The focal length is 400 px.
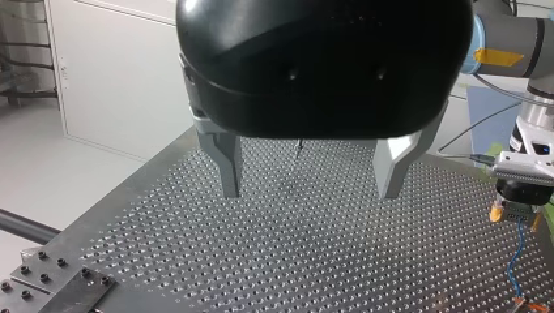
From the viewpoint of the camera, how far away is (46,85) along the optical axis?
6.900 ft

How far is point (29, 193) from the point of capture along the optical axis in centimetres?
168.2

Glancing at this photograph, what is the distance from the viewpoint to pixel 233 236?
2.117 feet

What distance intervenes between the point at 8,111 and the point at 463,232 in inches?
93.00

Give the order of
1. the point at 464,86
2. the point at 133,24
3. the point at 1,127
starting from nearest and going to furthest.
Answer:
1. the point at 464,86
2. the point at 133,24
3. the point at 1,127

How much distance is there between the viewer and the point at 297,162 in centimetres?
87.7

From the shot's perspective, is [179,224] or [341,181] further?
[341,181]

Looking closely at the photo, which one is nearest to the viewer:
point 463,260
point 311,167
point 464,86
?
point 463,260

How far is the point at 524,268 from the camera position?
2.315 ft

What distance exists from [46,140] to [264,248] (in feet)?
5.981

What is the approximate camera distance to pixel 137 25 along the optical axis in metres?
1.600

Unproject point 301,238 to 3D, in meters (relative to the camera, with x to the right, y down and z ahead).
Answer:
(0.033, 0.117, 0.670)

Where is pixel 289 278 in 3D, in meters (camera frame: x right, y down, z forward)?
(0.012, 0.163, 0.591)

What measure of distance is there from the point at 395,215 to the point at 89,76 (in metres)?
1.572

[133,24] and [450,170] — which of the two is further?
[133,24]

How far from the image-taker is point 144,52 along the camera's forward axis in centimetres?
165.5

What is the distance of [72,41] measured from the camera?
1.722 metres

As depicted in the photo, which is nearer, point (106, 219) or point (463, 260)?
point (106, 219)

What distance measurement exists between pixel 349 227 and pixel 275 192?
0.157 m

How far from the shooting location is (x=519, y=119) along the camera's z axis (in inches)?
21.73

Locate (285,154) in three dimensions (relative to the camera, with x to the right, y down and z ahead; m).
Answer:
(0.009, -0.032, 0.897)

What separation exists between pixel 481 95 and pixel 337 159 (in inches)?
32.93

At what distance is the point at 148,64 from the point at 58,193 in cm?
67.7
